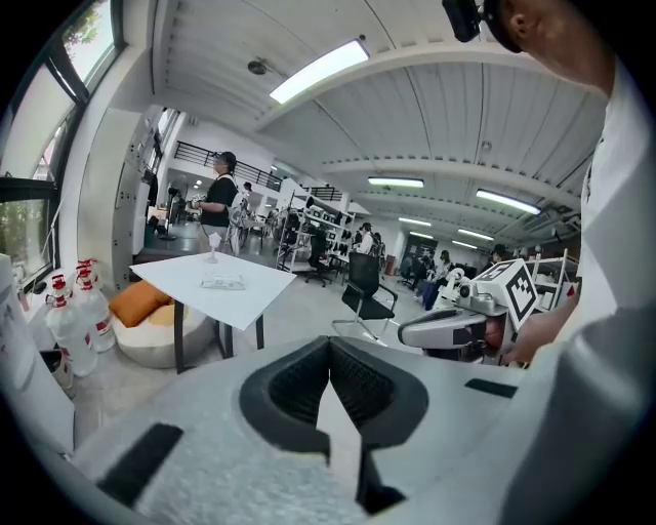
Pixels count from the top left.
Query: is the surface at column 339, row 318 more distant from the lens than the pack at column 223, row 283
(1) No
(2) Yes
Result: 2
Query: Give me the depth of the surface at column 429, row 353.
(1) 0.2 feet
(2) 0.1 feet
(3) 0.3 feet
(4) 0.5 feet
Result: 4
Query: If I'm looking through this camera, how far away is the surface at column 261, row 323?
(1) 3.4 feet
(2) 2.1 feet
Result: 1
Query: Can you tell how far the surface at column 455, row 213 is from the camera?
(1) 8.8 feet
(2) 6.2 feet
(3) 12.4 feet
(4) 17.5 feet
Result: 3
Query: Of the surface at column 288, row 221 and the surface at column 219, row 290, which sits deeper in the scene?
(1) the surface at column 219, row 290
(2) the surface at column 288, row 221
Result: 2
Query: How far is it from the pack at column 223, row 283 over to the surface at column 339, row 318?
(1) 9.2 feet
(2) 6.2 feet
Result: 2
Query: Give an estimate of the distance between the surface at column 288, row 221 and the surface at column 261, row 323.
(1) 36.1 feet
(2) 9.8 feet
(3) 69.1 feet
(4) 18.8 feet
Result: 2
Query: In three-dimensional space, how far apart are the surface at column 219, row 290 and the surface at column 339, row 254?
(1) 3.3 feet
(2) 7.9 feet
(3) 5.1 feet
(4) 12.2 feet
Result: 4
